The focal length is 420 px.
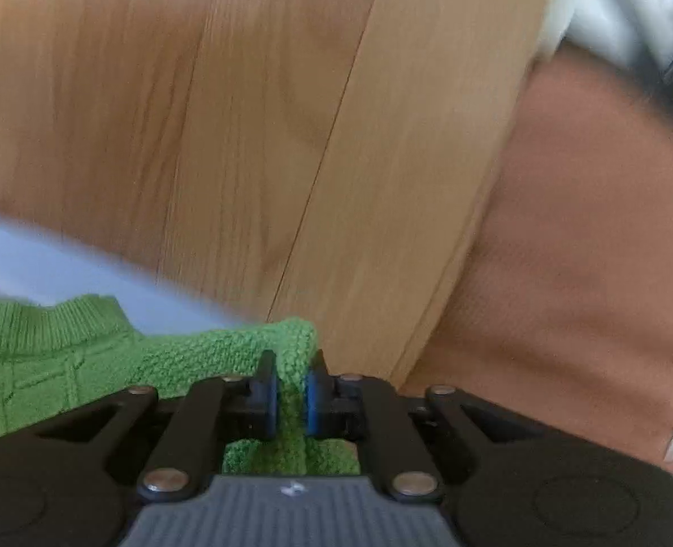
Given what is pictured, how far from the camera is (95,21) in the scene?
196 millimetres

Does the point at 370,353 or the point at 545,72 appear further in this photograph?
the point at 370,353

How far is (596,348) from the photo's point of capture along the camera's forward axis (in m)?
0.238

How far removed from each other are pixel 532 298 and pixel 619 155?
0.099m

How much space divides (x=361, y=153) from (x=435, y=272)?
0.246ft

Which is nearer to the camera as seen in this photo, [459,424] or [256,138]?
[459,424]

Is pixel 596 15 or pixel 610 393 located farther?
pixel 610 393

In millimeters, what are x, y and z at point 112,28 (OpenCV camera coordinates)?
(-134, -151, 199)

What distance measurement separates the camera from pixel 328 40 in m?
0.196

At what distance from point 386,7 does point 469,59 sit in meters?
0.050

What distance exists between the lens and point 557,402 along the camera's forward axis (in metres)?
0.247

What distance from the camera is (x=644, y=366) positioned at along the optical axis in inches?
9.59

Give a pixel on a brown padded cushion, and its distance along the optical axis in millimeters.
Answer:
[599, 246], 213 millimeters

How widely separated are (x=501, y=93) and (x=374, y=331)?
0.148 m

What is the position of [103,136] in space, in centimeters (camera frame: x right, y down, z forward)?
(-15.1, -9.0, 23.4)

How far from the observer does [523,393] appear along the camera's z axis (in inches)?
9.65

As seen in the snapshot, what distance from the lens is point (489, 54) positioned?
0.603 feet

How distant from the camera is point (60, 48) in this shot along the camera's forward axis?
0.205m
